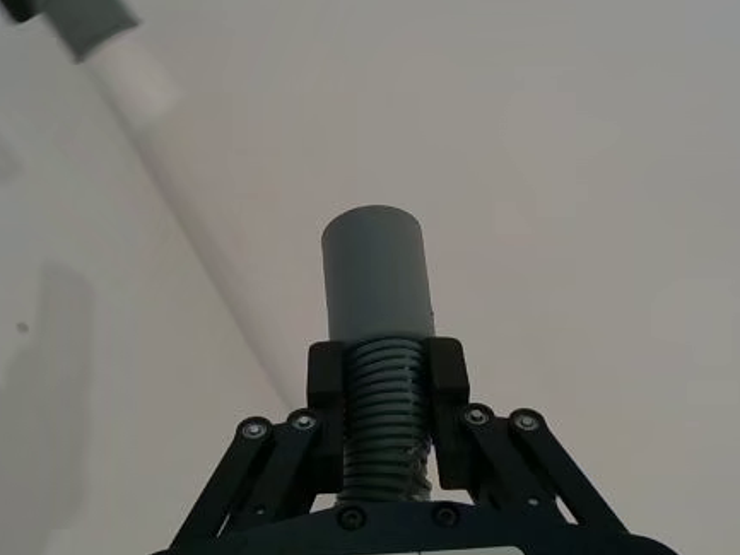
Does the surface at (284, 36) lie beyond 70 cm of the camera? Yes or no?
No
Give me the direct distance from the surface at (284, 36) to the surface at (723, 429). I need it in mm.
347 mm
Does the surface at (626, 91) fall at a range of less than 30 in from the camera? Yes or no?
Yes
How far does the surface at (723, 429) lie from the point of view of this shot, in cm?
38.0 cm
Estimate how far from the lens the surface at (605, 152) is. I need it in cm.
38.2 cm
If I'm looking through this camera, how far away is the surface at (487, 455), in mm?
141 mm
